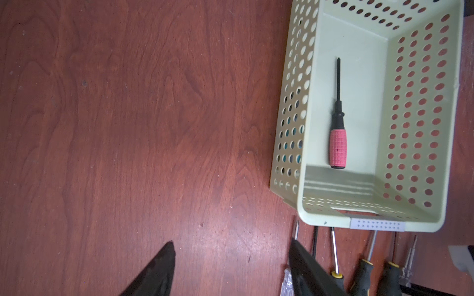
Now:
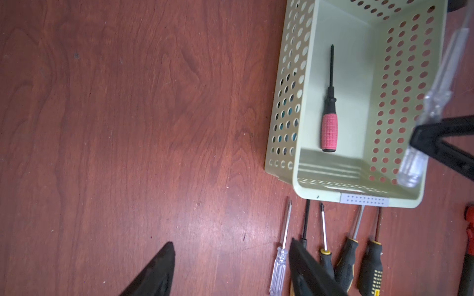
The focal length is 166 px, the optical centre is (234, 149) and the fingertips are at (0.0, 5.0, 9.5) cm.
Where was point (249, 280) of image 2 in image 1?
out of view
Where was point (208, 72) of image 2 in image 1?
[211, 92]
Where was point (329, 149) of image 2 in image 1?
[338, 166]
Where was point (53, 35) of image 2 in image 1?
[63, 65]
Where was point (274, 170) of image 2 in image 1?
[279, 190]
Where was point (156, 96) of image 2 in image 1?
[160, 118]
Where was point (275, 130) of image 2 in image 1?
[279, 148]
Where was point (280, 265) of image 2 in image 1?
[287, 290]
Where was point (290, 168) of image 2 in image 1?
[295, 191]
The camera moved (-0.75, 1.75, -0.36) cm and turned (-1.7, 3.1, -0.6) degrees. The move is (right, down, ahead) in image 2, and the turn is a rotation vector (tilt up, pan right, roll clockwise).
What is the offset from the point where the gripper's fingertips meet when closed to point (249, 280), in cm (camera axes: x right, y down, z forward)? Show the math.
In image 1: out of view, so can't triangulate
Depth ~ 24.4 cm
Right of the camera ~ 2.2 cm
Down from the camera ~ 17.9 cm
Offset = (right, down, depth) - fingertips = (2.2, 17.9, 24.4) - (0.0, 5.0, 9.5) = (2.2, 12.9, 14.9) cm
Between the fingers? no
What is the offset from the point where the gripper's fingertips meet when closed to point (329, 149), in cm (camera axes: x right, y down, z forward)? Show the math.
In image 1: (338, 166)
Lens distortion: small, but non-square pixels can throw off triangulation
Depth ~ 25.6 cm
Right of the camera = (x - centre x) * depth / focal length = (329 - 234) * 25.6 / 166 = 14.7 cm
Down from the camera = (y - centre y) * depth / focal length = (149 - 149) * 25.6 / 166 = 0.0 cm
Offset = (right, down, depth) - fingertips = (14.7, 0.0, 25.6) - (0.0, 5.0, 9.5) = (14.7, -5.0, 16.1) cm
Between the fingers? no
